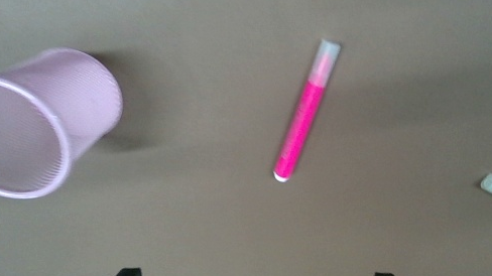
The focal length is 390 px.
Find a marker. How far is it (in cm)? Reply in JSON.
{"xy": [302, 119], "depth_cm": 33.9}
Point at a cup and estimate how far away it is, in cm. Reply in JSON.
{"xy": [27, 119], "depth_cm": 33.4}
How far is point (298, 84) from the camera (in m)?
0.335
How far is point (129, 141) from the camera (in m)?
0.363
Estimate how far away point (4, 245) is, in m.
0.424
